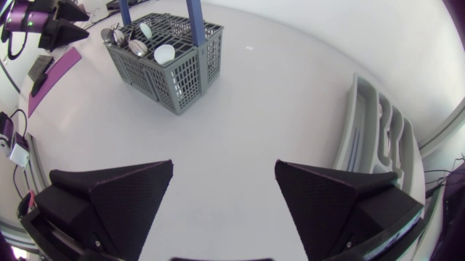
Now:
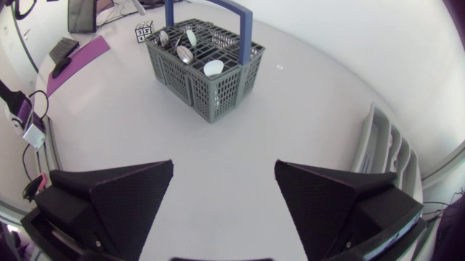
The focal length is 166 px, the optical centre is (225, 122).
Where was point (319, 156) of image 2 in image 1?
[301, 135]
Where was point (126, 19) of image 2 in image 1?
[96, 26]
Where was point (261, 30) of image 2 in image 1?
[228, 14]
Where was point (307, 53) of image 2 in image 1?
[279, 31]
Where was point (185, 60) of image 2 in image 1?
[139, 53]
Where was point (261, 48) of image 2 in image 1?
[219, 28]
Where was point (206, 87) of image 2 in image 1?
[163, 76]
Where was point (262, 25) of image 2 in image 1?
[229, 10]
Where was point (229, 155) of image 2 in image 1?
[200, 146]
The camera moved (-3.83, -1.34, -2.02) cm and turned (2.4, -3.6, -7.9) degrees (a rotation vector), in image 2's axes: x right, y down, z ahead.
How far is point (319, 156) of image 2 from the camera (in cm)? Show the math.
Match in image 1: (301, 135)
Lens distortion: too large to triangulate
Depth ≈ 30.0 cm
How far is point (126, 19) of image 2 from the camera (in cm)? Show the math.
Match in image 1: (96, 26)
Lens distortion: too large to triangulate
Depth ≈ 67.1 cm
